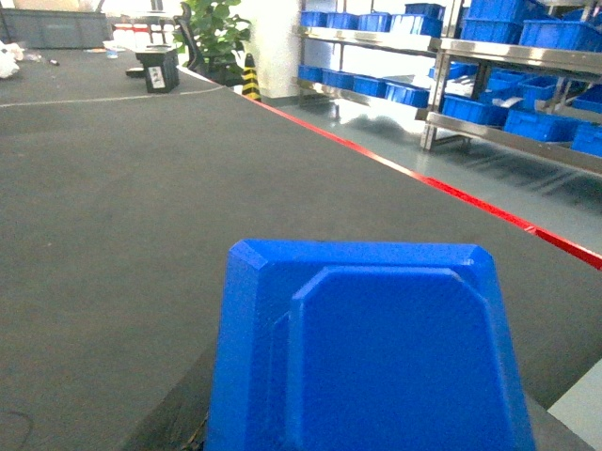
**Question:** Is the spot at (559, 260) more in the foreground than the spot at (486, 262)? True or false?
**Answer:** False.

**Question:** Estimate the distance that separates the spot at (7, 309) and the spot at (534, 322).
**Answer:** 0.562 m.

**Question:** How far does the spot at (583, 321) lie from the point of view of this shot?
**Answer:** 0.433 m.

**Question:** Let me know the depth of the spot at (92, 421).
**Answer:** 0.295 m.

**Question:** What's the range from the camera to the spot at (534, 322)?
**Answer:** 0.414 m.

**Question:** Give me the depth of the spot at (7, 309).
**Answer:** 0.395 m.

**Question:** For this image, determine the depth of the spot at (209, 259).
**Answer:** 0.487 m.

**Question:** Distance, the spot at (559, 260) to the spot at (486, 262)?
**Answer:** 0.546 m.

